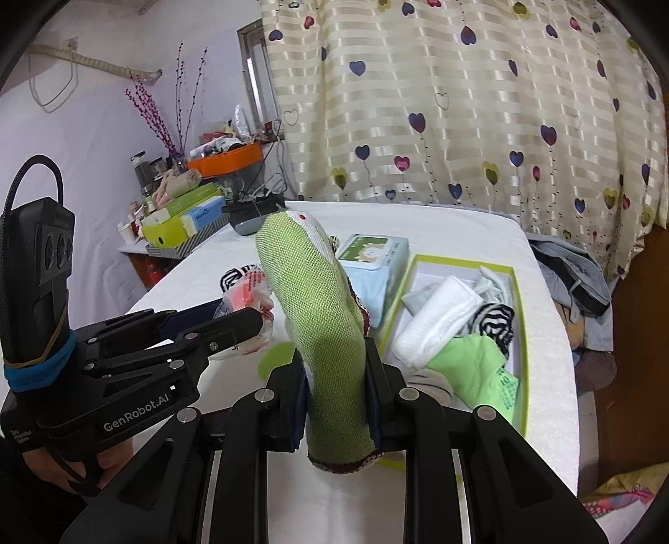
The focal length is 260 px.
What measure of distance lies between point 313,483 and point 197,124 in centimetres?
109.3

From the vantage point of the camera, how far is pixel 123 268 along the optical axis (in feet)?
3.18

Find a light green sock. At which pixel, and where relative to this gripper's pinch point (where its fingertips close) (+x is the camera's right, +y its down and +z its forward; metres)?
(473,368), offset (0.134, 0.048, 0.082)

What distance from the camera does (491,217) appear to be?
0.49 m

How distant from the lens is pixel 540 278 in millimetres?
315

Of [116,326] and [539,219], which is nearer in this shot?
[116,326]

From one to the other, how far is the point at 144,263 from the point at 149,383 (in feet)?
4.19

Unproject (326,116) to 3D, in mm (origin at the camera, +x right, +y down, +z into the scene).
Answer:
(-19, -496, 666)

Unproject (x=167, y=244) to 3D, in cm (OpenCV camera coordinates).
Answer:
(-48.5, -10.4, 63.7)

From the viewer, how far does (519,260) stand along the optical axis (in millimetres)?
361

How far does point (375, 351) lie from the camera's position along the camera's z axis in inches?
4.06

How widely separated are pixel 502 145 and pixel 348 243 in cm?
58.6

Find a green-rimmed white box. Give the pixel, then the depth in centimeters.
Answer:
[519, 334], 22.3 centimeters

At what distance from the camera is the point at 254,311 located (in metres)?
0.15

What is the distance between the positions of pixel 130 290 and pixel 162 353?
4.345 ft

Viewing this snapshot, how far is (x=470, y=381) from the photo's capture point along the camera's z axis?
0.20m

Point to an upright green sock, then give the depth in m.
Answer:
[318,317], 0.092 m

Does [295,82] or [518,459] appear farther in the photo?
[295,82]

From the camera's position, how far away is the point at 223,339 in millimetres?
129

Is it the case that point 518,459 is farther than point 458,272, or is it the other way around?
point 458,272
